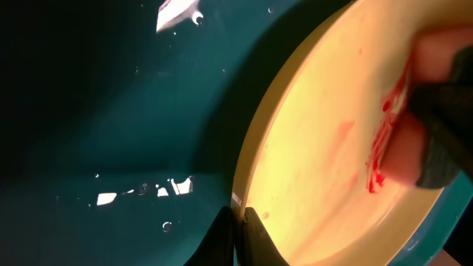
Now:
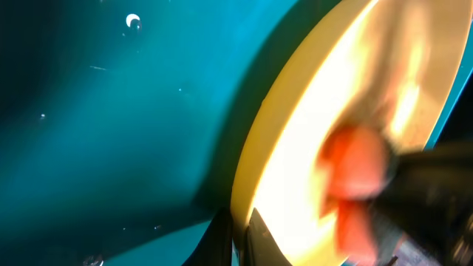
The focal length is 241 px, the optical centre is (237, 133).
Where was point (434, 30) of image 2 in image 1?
hidden
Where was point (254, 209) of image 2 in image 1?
moved
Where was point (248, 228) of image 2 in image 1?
on the gripper
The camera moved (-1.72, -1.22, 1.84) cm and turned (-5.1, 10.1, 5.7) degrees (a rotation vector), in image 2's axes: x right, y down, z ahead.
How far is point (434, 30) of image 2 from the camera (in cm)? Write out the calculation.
Same point in image 1: hidden, so can't triangulate
Depth ≈ 14.3 cm
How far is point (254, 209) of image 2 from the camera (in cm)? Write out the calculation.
Same point in image 1: it moved, so can't triangulate
Depth ≈ 8.5 cm
